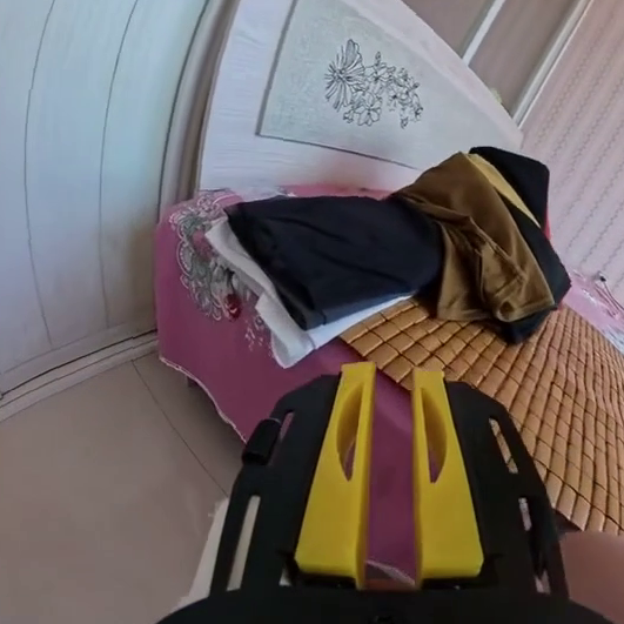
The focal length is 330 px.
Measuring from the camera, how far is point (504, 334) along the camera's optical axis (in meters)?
0.511

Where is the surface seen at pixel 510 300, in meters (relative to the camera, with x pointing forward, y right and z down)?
(0.486, 0.328, -0.029)

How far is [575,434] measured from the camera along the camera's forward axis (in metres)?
0.336

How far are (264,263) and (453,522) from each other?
14.61 inches

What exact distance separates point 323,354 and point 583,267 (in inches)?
81.18

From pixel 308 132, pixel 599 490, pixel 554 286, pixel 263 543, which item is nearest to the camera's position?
pixel 263 543

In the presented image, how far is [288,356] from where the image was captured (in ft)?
1.252

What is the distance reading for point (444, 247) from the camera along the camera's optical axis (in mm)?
501

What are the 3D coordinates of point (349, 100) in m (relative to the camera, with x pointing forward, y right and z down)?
(0.756, 0.064, -0.537)

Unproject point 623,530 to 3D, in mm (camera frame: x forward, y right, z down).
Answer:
(205, 350, 249)

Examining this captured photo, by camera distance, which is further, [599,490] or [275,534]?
[599,490]

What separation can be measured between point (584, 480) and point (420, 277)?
363 mm

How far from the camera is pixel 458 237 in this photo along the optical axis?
0.511 metres

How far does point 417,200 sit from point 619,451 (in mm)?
570

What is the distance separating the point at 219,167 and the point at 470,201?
1.620 ft

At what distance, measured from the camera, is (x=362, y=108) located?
79.6 cm

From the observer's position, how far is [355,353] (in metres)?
0.369

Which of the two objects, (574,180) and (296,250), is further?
(574,180)

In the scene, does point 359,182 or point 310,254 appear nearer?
point 310,254

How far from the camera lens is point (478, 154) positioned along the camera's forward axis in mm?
655

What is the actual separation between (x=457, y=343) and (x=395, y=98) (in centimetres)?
77.9

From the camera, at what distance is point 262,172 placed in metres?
0.729

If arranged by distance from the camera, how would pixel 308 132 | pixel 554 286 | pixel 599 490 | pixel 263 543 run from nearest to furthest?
pixel 263 543 < pixel 599 490 < pixel 554 286 < pixel 308 132
